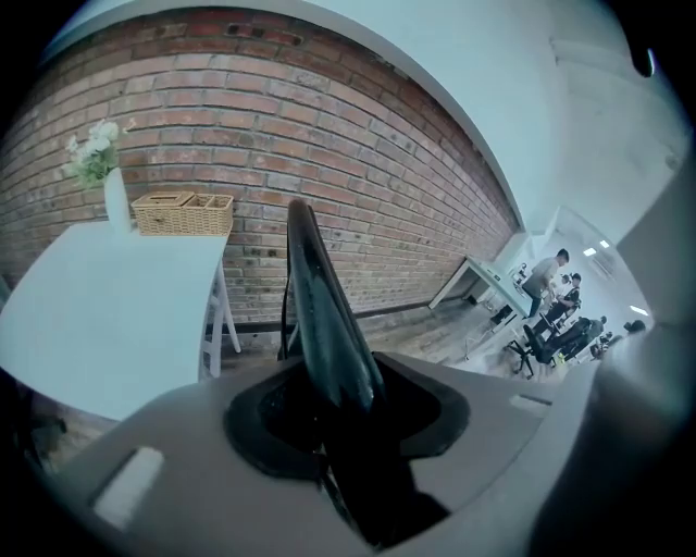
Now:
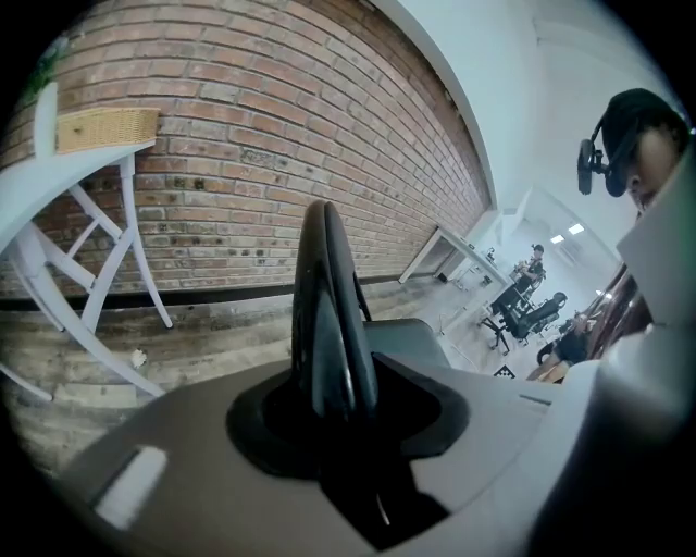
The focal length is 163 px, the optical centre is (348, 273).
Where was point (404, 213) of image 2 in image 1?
[434, 254]
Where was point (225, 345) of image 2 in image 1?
hidden
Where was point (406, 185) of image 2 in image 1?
[436, 232]
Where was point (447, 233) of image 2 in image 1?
[475, 265]
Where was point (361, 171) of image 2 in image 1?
[398, 230]
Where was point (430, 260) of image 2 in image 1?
[459, 285]
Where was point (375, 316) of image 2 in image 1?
[405, 342]
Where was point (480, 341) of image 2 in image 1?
[504, 364]
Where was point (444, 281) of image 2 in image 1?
[473, 303]
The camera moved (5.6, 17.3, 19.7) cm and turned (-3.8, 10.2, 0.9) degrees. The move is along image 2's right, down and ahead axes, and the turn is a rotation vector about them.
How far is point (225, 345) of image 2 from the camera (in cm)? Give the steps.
Same point in image 1: hidden, so can't triangulate
Estimated depth ~ 61.3 cm
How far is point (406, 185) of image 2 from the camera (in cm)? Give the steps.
Same point in image 1: (436, 232)
Lens distortion: too large to triangulate
Estimated depth ~ 88.0 cm
